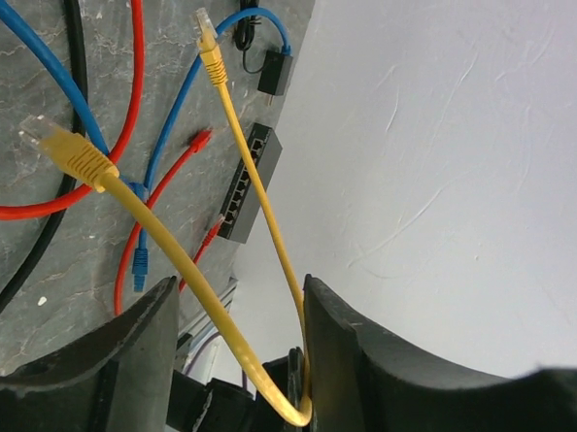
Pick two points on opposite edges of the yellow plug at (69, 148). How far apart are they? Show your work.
True span ≈ 1.5 cm
Edges: (57, 166), (80, 135)
Span in the image = √((80 − 57)² + (166 − 135)²) = 39 px
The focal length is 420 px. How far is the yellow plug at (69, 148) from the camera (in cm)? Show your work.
Distance from the camera = focal length × true span / span in the image = 420 × 1.5 / 39 = 16.2 cm
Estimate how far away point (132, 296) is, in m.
0.404
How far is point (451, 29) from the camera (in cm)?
60.6
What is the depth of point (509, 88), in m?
0.602
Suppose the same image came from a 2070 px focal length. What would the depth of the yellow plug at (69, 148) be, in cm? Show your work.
Distance from the camera = focal length × true span / span in the image = 2070 × 1.5 / 39 = 79.6 cm
